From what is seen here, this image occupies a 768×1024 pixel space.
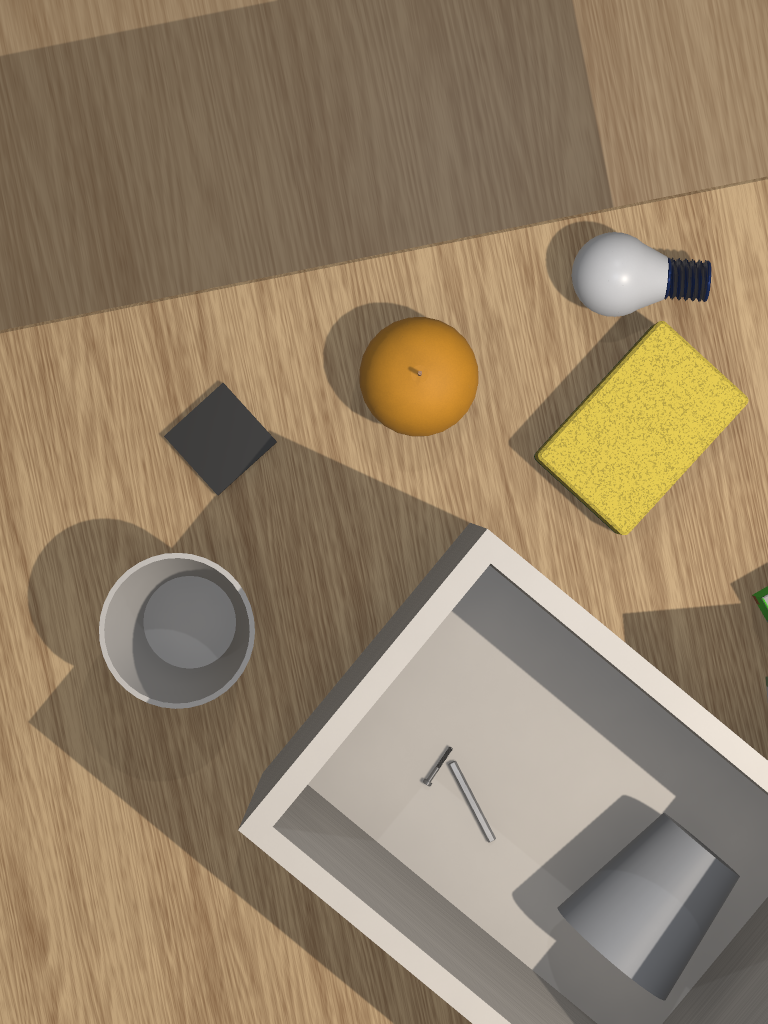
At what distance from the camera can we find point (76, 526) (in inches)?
51.21

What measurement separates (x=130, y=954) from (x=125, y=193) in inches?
42.50

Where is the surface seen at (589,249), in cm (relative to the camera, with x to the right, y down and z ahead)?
(12.2, -15.6, 126.0)

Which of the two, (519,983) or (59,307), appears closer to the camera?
(519,983)

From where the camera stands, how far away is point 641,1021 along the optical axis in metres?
1.301

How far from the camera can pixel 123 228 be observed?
2.193 m

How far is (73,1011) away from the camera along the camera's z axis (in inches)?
51.32

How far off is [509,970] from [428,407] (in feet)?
1.088

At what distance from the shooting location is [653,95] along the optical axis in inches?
86.27

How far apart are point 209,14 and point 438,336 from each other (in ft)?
3.463

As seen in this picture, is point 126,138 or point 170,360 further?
point 126,138

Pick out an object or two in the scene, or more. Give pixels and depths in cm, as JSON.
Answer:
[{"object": "tile", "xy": [220, 439], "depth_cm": 129.4}, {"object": "sponge", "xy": [641, 428], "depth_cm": 126.4}]

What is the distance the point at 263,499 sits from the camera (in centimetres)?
130.1

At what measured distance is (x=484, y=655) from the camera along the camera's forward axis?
129.9 cm

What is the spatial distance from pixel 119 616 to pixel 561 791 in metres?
0.292

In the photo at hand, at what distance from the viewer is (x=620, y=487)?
126.5cm

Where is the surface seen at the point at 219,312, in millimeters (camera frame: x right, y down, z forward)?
(-101, -123, 1300)

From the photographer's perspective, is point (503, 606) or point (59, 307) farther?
point (59, 307)
